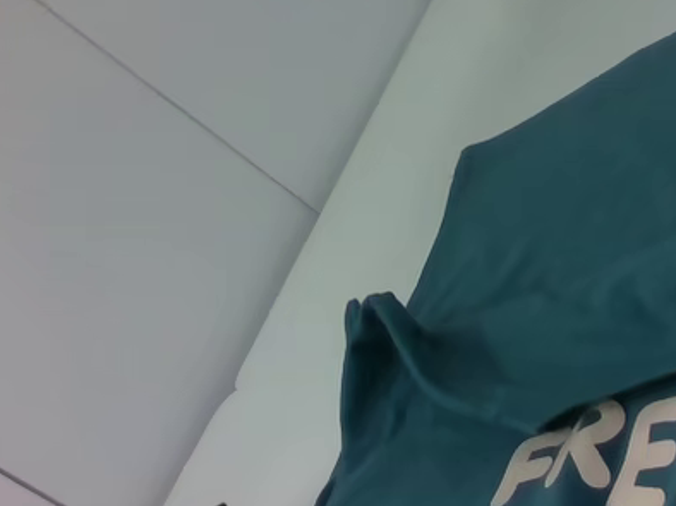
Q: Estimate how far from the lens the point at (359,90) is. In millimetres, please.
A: 1148 mm.
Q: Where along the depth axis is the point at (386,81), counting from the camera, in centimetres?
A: 117.2 cm.
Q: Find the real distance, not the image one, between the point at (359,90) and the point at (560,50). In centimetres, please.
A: 37.6 cm.
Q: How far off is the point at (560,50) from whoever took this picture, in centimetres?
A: 80.4 cm.
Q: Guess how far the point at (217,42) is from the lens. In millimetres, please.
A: 1074 mm.
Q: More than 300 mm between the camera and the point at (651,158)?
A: Yes.
